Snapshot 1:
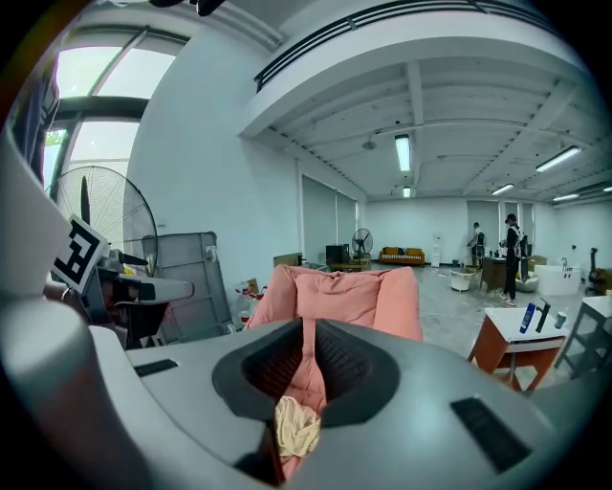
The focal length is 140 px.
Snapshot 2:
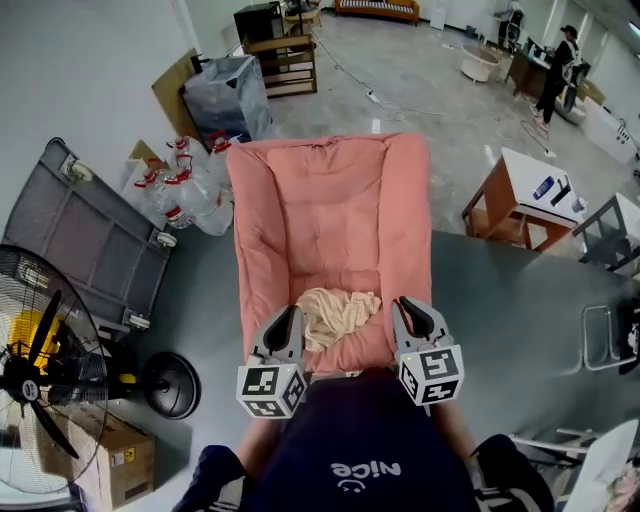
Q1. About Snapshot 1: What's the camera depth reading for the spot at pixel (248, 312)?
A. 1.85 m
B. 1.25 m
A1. B

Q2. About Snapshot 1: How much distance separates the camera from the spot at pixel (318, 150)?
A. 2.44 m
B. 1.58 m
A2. A

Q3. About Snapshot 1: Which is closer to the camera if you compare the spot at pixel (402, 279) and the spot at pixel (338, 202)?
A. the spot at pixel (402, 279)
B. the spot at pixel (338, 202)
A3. A

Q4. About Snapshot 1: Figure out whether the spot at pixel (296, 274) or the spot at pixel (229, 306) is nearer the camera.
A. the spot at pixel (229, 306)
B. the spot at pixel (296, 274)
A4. B

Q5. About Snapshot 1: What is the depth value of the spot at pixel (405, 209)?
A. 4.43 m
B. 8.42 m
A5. A

